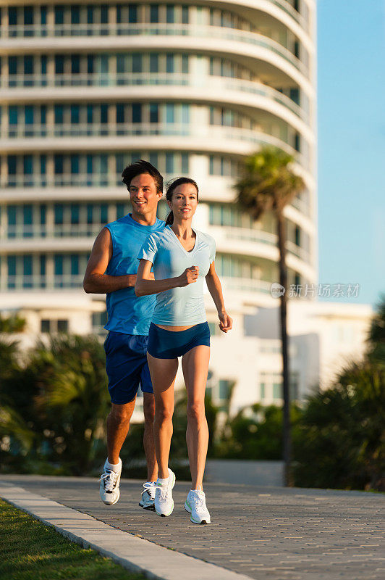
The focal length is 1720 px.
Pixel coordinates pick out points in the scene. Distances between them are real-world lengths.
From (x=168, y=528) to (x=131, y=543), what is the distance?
1.45 m

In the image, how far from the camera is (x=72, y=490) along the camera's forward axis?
17.0m

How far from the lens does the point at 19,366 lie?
38.3 m

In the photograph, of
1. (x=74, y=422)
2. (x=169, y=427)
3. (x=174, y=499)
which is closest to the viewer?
(x=169, y=427)

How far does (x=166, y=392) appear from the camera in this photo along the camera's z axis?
12.1m

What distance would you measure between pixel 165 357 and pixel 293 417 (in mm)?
56042

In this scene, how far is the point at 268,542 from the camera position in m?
9.54

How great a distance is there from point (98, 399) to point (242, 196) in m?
37.1

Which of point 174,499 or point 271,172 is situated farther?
point 271,172

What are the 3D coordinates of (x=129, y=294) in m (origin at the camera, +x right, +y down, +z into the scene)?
(-0.48, 0.04, 13.10)

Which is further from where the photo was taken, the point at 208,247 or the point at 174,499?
the point at 174,499

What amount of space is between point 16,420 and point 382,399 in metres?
8.46

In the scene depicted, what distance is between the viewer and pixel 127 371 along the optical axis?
43.0 ft

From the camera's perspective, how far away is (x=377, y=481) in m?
29.2

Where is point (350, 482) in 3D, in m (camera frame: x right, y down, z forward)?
(2.74, 3.32, 29.80)

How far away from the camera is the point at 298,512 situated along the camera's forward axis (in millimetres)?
12721

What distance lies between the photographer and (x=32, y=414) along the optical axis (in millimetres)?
36400

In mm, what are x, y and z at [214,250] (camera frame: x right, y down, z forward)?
(157, -280, 12217)

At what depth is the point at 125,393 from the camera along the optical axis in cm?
1320

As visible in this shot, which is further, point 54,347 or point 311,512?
point 54,347

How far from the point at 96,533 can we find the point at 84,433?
24.8 m

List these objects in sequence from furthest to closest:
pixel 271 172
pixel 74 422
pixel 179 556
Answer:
pixel 271 172 > pixel 74 422 > pixel 179 556

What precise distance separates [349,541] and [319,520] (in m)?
2.06
